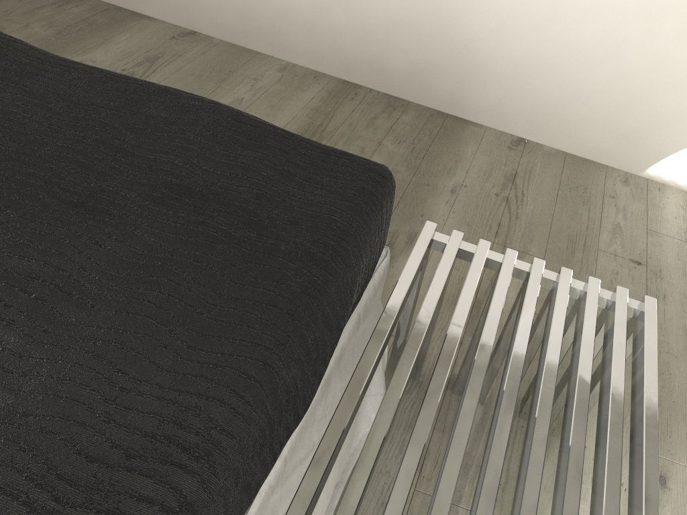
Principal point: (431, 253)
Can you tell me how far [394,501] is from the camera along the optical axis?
933 mm

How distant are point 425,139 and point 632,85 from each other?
965mm

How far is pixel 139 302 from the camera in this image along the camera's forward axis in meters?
0.83

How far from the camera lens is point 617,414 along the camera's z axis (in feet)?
3.73

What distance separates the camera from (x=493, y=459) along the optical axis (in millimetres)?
1020

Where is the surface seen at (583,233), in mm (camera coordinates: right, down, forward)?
(638, -82, 2460)

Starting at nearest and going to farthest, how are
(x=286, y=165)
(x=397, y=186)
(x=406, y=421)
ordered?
(x=286, y=165) < (x=406, y=421) < (x=397, y=186)

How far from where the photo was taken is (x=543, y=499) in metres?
1.58

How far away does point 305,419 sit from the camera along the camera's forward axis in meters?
1.05

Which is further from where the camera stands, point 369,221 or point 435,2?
point 435,2

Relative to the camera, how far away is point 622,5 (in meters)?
2.43

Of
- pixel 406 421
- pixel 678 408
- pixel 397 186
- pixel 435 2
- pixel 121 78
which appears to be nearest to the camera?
pixel 121 78

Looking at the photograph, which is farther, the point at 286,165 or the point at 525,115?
the point at 525,115

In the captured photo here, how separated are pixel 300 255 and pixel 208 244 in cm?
15

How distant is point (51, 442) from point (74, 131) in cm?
64

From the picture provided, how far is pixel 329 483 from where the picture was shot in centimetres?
130

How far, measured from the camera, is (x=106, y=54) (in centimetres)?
274

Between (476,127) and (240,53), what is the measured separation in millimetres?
1265

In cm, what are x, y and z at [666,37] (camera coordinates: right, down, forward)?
(99, -91, 246)

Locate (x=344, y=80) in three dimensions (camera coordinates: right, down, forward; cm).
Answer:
(-44, -88, 299)

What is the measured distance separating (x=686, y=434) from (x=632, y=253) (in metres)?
0.83

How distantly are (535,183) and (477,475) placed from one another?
1452mm

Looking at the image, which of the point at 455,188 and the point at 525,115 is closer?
the point at 455,188
